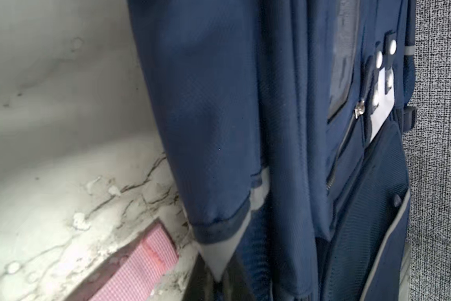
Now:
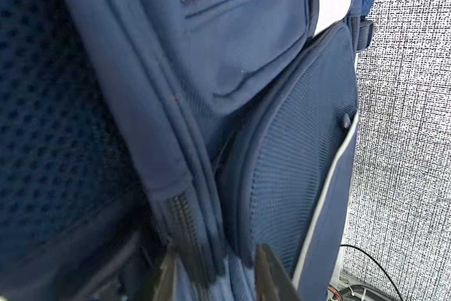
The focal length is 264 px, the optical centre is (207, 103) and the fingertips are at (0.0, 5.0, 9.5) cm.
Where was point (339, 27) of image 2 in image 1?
[388, 128]
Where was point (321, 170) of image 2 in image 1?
[372, 245]
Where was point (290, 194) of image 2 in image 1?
[348, 268]
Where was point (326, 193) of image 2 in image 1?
[378, 264]
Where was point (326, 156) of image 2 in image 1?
[377, 233]
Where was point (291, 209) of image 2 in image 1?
[348, 280]
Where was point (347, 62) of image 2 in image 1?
[395, 148]
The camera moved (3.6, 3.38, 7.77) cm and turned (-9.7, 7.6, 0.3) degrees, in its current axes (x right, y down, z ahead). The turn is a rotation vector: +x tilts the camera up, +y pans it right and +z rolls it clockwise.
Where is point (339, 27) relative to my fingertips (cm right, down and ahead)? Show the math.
Match in image 1: (388, 128)
Lens distortion: small, but non-square pixels can throw off triangulation
Depth by eye: about 18.2 cm
Right of the camera: about 9.1 cm
Down from the camera: about -4.9 cm
Offset = (right, down, depth) - fingertips = (9.1, -4.9, 18.2) - (0.0, 5.0, 9.5) = (9.1, -9.9, 8.7) cm
Would the fingertips close on that exact spot? no
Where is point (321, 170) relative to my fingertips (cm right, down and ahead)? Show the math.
Match in image 1: (372, 245)
Lens distortion: small, but non-square pixels can throw off triangulation
Depth by eye: about 17.0 cm
Right of the camera: about 7.4 cm
Down from the camera: about 4.1 cm
Offset = (right, down, depth) - fingertips = (7.4, 4.1, 17.0) - (0.0, 5.0, 9.5) = (7.4, -0.9, 7.5) cm
Would the fingertips close on that exact spot? no
